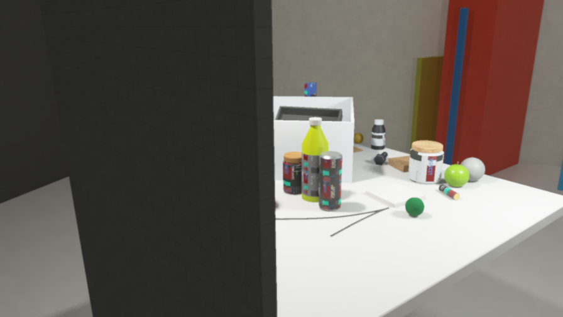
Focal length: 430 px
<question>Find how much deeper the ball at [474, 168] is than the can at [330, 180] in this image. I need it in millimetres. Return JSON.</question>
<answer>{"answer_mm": 168}</answer>
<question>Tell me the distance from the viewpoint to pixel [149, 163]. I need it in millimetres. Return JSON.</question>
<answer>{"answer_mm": 693}</answer>
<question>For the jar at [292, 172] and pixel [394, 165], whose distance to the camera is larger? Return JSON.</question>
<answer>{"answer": "pixel [394, 165]"}</answer>
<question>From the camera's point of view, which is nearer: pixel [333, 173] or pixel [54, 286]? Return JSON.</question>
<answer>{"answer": "pixel [333, 173]"}</answer>
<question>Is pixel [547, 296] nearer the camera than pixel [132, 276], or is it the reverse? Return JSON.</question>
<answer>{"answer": "pixel [132, 276]"}</answer>
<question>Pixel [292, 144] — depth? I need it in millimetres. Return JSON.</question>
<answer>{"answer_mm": 1184}</answer>
